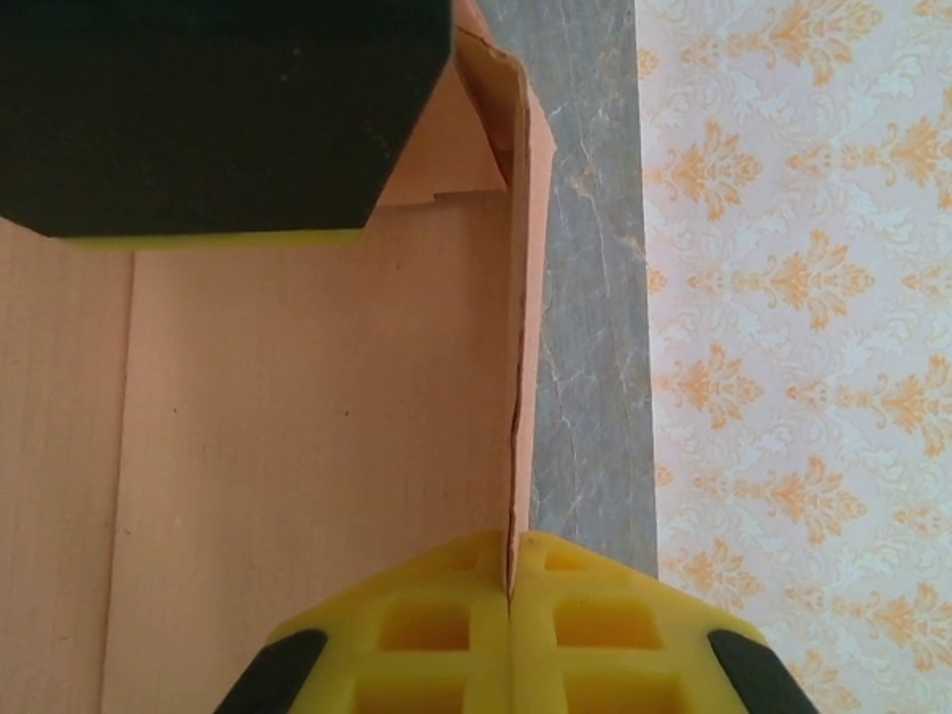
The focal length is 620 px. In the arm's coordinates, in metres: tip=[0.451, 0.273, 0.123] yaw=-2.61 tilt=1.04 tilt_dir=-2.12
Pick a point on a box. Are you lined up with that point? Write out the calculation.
Box: at (241, 429)
Spot straight below the gripper: (212, 477)
Error right in the picture ≈ 0.004 m
Error up in the picture ≈ 0.011 m
Picture right, in the arm's axes = (cos(yaw), sin(yaw)) = (cos(-2.61), sin(-2.61)) = (-0.862, -0.507)
Picture up, in the arm's axes = (-sin(yaw), cos(yaw)) = (0.507, -0.862)
Move = error right * picture right + error up * picture up = 0.004 * (-0.862, -0.507) + 0.011 * (0.507, -0.862) = (0.002, -0.012) m
Goal = tip + move = (0.451, 0.273) + (0.002, -0.012) = (0.453, 0.261) m
Length of the move = sqrt(0.002^2 + (-0.012)^2) = 0.012 m
Lined up (within 0.02 m)? 0.012 < 0.02, so yes
